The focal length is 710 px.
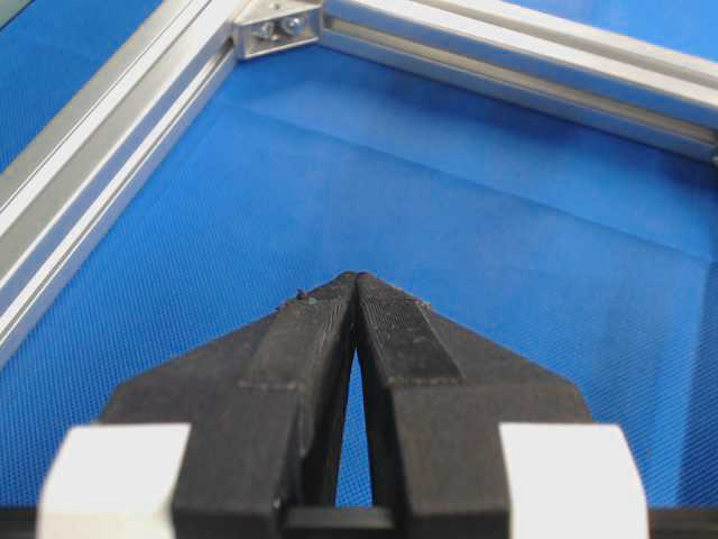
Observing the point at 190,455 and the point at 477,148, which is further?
the point at 477,148

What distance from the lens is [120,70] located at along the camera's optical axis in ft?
0.877

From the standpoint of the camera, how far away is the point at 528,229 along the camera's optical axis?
0.869ft

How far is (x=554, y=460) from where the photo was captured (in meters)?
0.066

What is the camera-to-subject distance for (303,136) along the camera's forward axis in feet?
0.946

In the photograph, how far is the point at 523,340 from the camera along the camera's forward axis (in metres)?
0.236

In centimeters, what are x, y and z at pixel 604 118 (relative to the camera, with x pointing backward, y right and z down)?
(-29.4, 10.6, -6.0)

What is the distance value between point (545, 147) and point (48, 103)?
8.00 inches

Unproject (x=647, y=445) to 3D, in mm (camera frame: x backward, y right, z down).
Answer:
(-216, 92, 55)

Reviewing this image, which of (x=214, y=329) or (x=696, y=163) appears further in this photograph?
(x=696, y=163)

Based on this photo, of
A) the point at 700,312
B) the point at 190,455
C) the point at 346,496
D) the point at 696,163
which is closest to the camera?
the point at 190,455

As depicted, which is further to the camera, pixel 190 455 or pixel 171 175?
pixel 171 175

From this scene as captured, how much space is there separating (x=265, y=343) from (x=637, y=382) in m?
0.170

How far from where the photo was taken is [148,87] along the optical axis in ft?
0.871

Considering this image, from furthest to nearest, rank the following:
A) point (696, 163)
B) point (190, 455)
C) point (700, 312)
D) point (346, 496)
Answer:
point (696, 163)
point (700, 312)
point (346, 496)
point (190, 455)

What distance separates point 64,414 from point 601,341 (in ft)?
0.565

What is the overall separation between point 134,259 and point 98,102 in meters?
0.059

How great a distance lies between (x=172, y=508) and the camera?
0.062 meters

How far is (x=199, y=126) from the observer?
0.948 feet

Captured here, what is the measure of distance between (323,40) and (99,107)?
10.8 cm

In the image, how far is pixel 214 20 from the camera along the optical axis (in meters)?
0.288

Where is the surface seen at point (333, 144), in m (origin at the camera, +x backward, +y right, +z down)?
(-0.286, -0.005, -0.048)

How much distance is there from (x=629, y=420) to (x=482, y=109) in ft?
0.472
